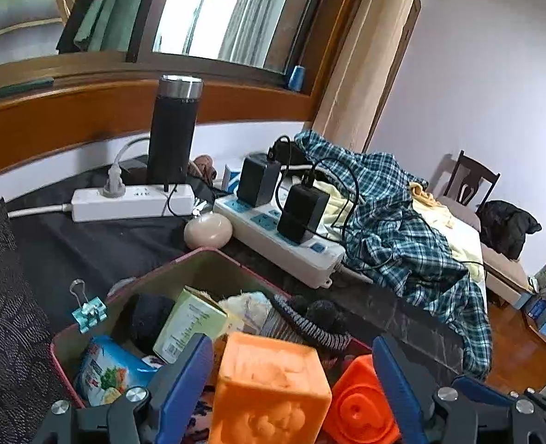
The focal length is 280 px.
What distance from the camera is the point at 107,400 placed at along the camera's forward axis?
4.76 inches

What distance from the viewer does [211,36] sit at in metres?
0.72

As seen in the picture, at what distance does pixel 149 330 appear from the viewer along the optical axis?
0.18 meters

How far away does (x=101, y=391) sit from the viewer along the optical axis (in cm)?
12.8

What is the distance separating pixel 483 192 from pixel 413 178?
5.489ft

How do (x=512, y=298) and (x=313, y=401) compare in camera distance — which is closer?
(x=313, y=401)

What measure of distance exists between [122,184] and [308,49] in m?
1.01

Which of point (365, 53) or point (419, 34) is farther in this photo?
point (419, 34)

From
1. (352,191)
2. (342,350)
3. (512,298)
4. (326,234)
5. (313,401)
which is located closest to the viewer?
(313,401)

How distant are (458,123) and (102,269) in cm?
260.7

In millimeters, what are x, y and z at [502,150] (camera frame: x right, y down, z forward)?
(1930, -707, 1804)

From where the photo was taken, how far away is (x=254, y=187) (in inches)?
15.62

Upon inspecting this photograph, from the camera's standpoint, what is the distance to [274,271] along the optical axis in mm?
352

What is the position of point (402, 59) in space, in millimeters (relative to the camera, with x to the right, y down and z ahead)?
(1087, -1474, 2027)

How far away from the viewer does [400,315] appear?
334mm

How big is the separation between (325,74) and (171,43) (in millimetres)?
697

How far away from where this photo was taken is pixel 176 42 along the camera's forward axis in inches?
24.60

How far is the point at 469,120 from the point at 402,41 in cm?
86.6

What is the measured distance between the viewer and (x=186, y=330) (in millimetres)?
166

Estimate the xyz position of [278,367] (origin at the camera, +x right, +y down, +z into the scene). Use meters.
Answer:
(0.002, 0.073, 0.130)

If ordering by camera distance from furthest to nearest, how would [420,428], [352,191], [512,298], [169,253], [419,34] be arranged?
[419,34] → [512,298] → [352,191] → [169,253] → [420,428]

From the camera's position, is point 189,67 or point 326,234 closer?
point 326,234

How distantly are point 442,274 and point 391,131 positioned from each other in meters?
2.22
